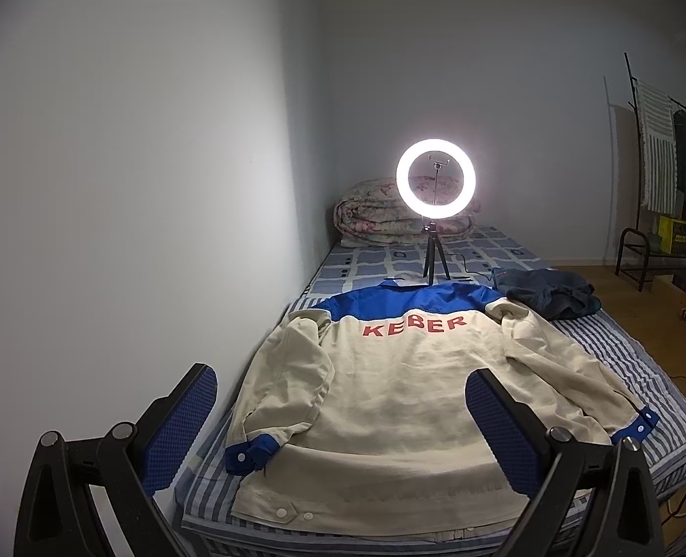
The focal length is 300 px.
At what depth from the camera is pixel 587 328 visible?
2.092 ft

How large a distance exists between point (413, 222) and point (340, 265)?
0.496 metres

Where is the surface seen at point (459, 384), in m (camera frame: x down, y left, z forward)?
(0.202, -0.225, 0.521)

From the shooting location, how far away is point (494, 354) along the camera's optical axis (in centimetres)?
59.7

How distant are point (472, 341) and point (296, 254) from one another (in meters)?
0.640

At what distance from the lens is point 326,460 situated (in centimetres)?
36.5

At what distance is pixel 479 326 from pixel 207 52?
2.932 ft

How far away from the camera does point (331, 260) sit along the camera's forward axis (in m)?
1.349

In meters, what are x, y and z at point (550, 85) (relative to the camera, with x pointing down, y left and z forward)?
(-1.336, -1.433, 1.377)

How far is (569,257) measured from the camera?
1797mm

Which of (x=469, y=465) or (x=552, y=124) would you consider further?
(x=552, y=124)

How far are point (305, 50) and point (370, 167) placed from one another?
0.822 meters

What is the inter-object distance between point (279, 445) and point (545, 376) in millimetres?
507

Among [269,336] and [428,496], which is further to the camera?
[269,336]

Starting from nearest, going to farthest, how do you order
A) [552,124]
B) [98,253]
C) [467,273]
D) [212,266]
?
[98,253] → [212,266] → [467,273] → [552,124]

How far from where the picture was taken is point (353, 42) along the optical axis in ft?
4.784

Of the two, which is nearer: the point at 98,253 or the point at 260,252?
the point at 98,253

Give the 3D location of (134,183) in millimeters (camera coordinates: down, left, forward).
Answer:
(-130, 279, 318)

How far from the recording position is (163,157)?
1.224ft

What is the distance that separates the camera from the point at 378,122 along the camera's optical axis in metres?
1.649

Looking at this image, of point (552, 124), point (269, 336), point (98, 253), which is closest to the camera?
point (98, 253)

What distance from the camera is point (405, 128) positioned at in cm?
164.3

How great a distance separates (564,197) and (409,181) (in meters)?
1.505
